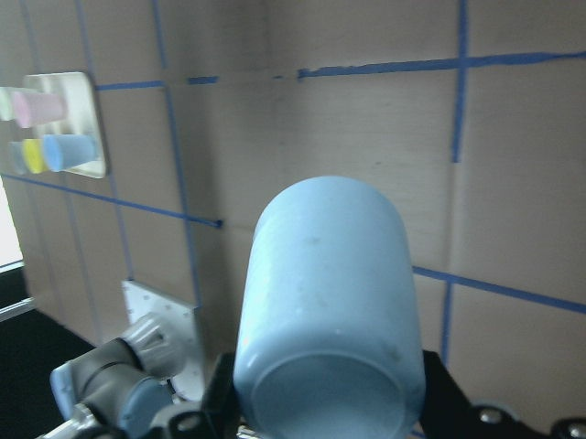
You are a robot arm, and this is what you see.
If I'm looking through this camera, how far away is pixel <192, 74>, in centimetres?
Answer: Somewhere near 70 centimetres.
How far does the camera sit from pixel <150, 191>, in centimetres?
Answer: The camera is 86 centimetres from pixel <150, 191>.
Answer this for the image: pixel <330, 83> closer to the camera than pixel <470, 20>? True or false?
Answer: False
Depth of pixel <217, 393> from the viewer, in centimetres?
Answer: 12 centimetres or so.
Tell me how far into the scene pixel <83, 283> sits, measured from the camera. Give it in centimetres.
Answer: Looks like 112 centimetres.
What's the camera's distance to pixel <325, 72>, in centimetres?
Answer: That's 55 centimetres.
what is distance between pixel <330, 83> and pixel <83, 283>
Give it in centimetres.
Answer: They're about 91 centimetres apart.
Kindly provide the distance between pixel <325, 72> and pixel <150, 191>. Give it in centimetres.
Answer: They're about 48 centimetres apart.
